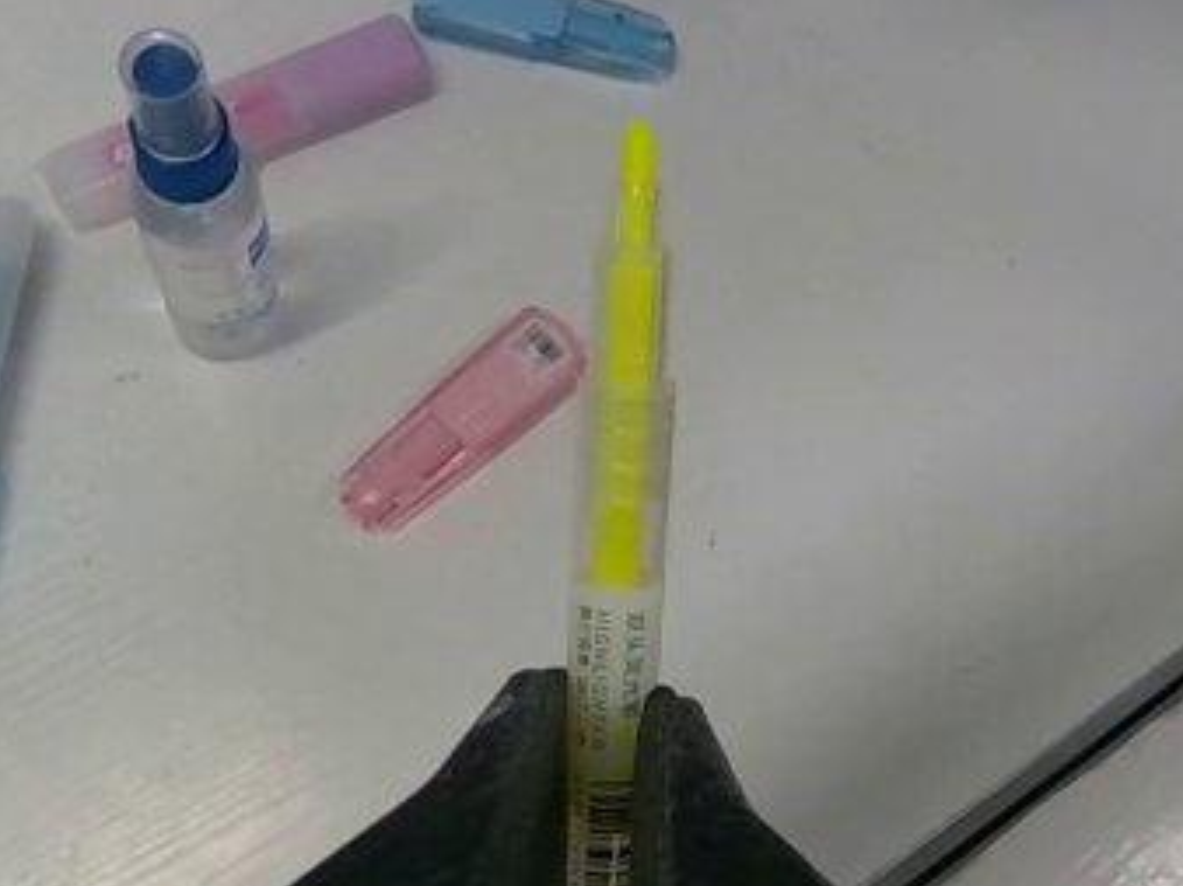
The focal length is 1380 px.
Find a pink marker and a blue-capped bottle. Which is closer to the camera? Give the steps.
Pink marker: pixel (516, 376), depth ≈ 40.9 cm
Blue-capped bottle: pixel (197, 208), depth ≈ 31.9 cm
Depths: 31.9 < 40.9
Closer: blue-capped bottle
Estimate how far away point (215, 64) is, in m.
0.422
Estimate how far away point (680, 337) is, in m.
0.433
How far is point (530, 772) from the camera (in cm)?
11.2
